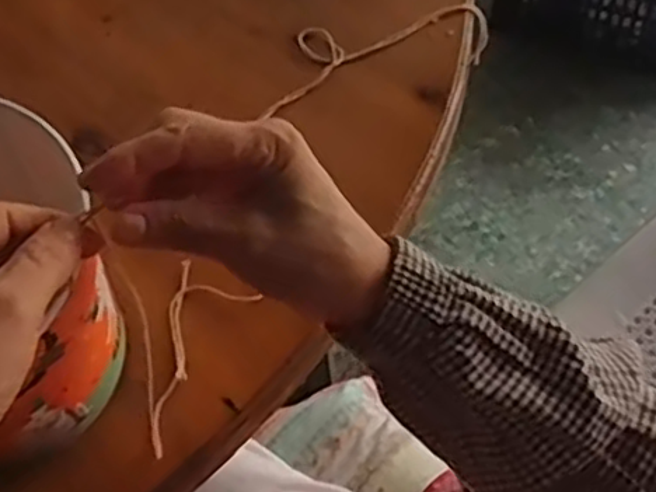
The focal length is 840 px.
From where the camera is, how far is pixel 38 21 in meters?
0.688

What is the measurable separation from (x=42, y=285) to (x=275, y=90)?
347 mm

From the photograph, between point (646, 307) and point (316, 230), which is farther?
point (646, 307)

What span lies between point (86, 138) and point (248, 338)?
21.1 cm

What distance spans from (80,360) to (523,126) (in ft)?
4.384

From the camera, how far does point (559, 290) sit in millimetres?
1423

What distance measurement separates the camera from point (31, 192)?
1.390 feet

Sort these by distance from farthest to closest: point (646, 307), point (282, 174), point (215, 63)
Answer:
point (646, 307)
point (215, 63)
point (282, 174)

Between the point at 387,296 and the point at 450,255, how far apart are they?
111.8 centimetres

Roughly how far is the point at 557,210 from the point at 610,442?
117.0 cm

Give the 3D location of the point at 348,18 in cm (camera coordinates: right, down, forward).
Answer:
(1.6, -17.9, 64.9)

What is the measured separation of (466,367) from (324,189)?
9.3cm

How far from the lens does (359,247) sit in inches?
13.54

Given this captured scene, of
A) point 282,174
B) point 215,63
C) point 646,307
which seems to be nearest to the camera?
point 282,174

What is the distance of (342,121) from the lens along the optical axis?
599 mm

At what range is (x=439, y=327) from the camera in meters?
0.349

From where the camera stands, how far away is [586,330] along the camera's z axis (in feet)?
2.901

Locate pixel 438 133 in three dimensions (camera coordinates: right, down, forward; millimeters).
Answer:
(76, -79, 581)

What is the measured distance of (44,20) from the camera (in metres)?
0.688

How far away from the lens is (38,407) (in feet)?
1.271

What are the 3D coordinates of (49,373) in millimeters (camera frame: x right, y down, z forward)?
(-126, 57, 377)

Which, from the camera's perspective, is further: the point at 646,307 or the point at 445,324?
the point at 646,307
